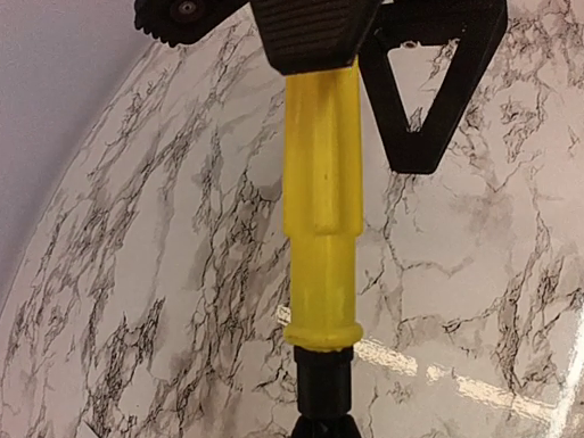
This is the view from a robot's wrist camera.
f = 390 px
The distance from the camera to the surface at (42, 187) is 53.9 cm.
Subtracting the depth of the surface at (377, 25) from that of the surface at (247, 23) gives 37.3 cm.
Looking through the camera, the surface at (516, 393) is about 21.3 cm away.
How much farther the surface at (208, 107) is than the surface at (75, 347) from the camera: 7.3 cm.
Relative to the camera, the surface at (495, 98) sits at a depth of 31.4 cm.
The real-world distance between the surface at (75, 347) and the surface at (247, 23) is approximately 48.8 cm.
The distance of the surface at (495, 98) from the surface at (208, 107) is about 32.6 cm.
